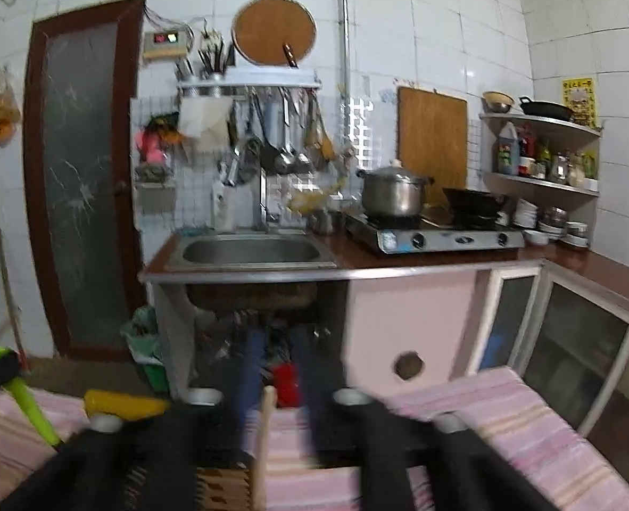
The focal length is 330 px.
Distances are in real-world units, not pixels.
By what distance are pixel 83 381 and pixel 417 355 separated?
1.592 m

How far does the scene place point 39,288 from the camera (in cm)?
127.2

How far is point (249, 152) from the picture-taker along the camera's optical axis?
1.223 m

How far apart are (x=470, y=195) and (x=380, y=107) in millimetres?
580

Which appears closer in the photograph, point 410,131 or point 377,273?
point 377,273

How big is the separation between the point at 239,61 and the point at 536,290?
5.320 feet

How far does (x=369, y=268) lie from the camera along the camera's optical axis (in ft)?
3.190

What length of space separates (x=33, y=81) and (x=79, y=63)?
279 mm

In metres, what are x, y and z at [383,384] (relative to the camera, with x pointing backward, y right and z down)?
(-1.209, 0.281, 0.504)

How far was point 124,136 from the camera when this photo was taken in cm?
119.5

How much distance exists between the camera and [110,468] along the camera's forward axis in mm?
48

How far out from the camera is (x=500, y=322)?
47.63 inches

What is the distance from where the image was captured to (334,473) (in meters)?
0.294

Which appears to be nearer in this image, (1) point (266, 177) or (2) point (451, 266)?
(2) point (451, 266)

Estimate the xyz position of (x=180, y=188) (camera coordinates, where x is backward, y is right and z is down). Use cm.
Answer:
(-131.0, -57.2, -29.2)

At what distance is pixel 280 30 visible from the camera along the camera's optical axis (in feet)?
3.908

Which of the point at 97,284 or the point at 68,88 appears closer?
the point at 68,88
